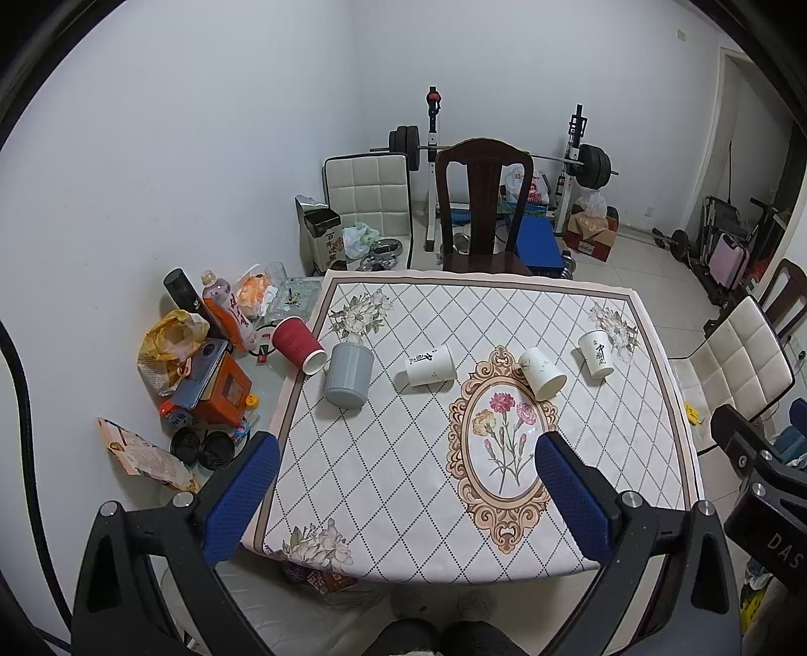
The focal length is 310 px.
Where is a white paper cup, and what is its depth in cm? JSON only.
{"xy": [542, 374], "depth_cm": 52.9}
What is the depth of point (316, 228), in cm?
110.7
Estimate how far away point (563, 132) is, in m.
1.72
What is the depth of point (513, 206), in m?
1.92
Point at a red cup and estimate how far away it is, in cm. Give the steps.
Pixel: (292, 338)
Edges: (288, 360), (311, 333)
Span in pixels = sqrt((311 - 288)^2 + (360 - 333)^2) = 35 px
Physical span: about 7.3 cm
Distance from the camera = focal length * physical span / span in pixels = 310 * 7.3 / 35 = 64.7 cm
